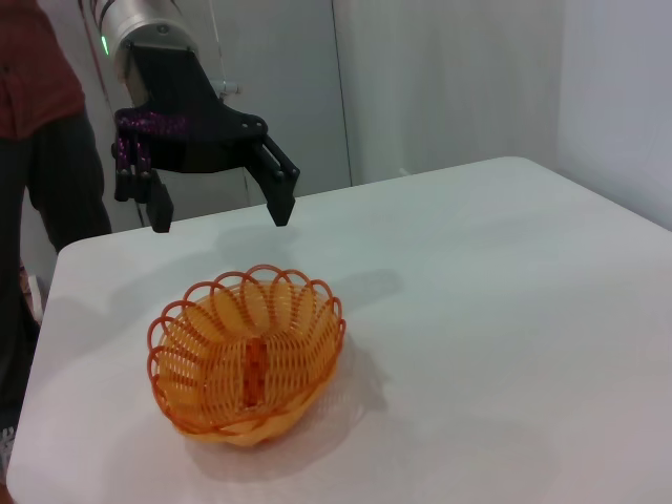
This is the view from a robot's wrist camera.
**Question:** So how far away from us is point (446, 43) in this picture? Round it.
**Answer:** Approx. 112 cm

**Question:** Estimate the distance between the camera and point (617, 429). Round it.
**Answer:** Approx. 42 cm

**Question:** How far is point (312, 208) from where the picture was taken? Round it.
**Answer:** Approx. 78 cm

**Question:** Report the point-to-point distance between point (372, 49) and point (228, 28). Round it.
**Answer:** Approx. 50 cm

